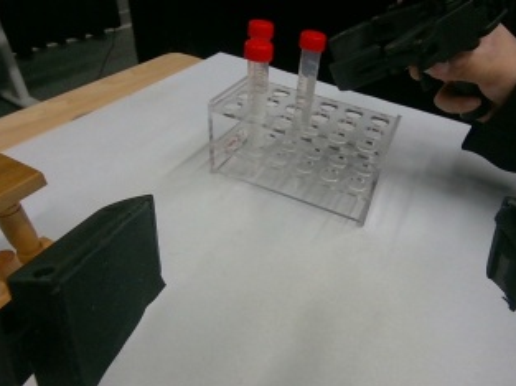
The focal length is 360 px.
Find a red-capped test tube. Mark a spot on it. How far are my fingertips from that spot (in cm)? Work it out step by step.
Where the fingertips would meet: pixel (320, 222), depth ≈ 11.4 cm
Red-capped test tube: pixel (312, 38), depth ≈ 29.6 cm
Ahead = object depth - fingertip depth = 29.6 - 11.4 = 18.2 cm
Right of the fingertips ≈ 0.9 cm
Down from the fingertips ≈ -14.0 cm
Straight-line distance = √(ahead² + right² + down²) = √(18.2² + 0.9² + (-14.0)²) = 23.0 cm
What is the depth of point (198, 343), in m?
0.220
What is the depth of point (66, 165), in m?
0.335
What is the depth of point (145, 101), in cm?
44.4
